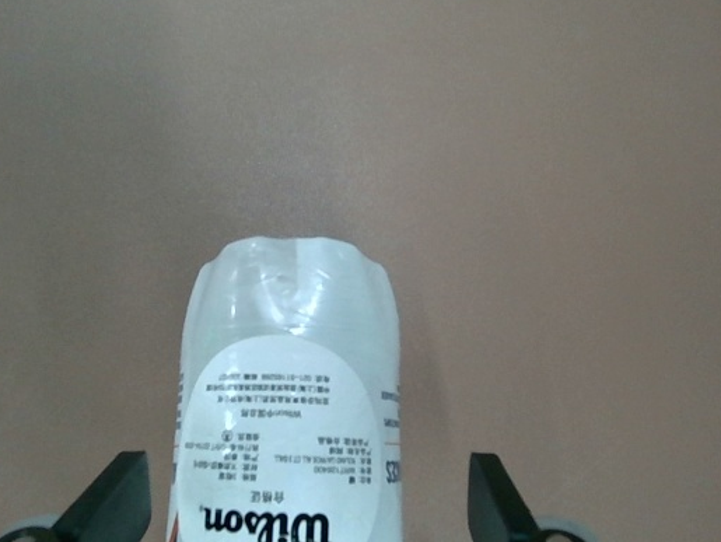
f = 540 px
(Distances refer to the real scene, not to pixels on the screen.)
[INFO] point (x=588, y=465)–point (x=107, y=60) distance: 29.1 cm
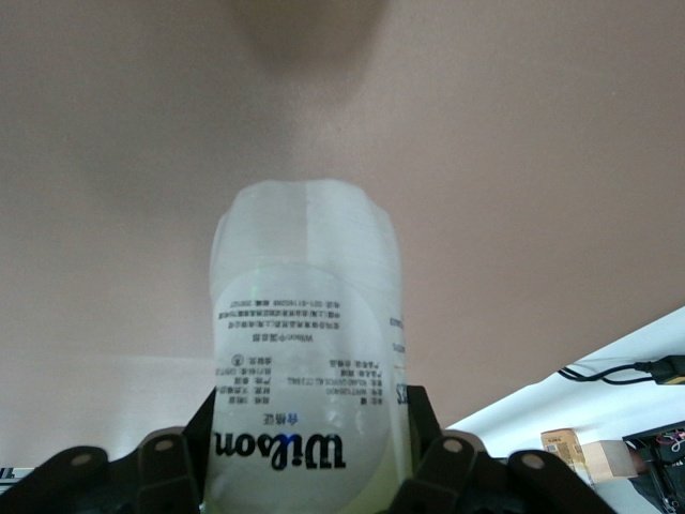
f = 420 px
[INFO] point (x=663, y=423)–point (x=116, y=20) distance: 141.6 cm
